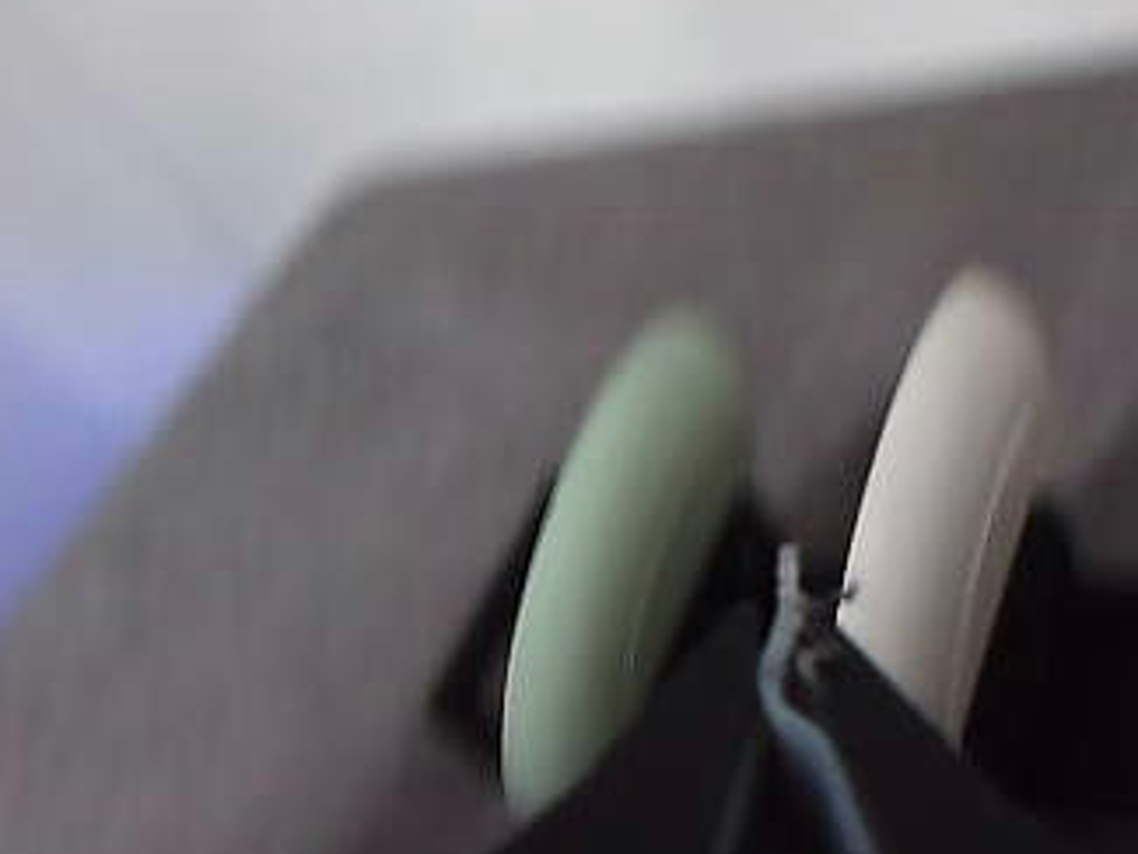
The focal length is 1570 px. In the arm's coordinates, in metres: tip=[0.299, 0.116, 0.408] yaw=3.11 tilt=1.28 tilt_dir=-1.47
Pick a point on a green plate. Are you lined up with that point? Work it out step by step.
Green plate: at (621, 551)
Where the gripper would land, going straight down: below the picture
Gap right in the picture ≈ -0.163 m
Gap up in the picture ≈ 0.277 m
Picture right, in the arm's axes = (cos(yaw), sin(yaw)) = (cos(3.11), sin(3.11)) = (-1.000, 0.032)
Picture up, in the arm's axes = (-sin(yaw), cos(yaw)) = (-0.032, -1.000)
Move = gap right * picture right + gap up * picture up = -0.163 * (-1.000, 0.032) + 0.277 * (-0.032, -1.000) = (0.154, -0.282) m
Goal = tip + move = (0.299, 0.116) + (0.154, -0.282) = (0.453, -0.166) m
Length of the move = sqrt(0.154^2 + (-0.282)^2) = 0.321 m
Lined up (within 0.02 m)? 0.321 >= 0.02, so no
